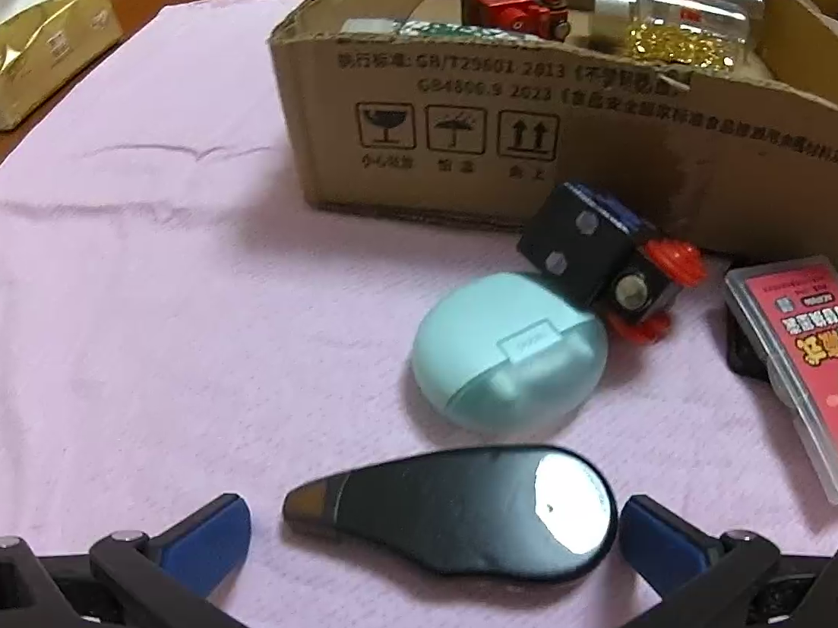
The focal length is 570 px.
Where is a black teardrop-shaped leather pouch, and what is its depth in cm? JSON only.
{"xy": [464, 512], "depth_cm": 14.0}
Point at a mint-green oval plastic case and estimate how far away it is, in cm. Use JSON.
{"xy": [510, 360], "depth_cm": 15.3}
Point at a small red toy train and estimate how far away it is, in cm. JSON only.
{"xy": [513, 8], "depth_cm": 26.1}
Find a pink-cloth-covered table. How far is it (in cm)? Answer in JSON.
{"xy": [100, 327], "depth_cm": 18.7}
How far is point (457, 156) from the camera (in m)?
0.188
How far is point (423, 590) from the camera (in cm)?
14.0
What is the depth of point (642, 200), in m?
0.188
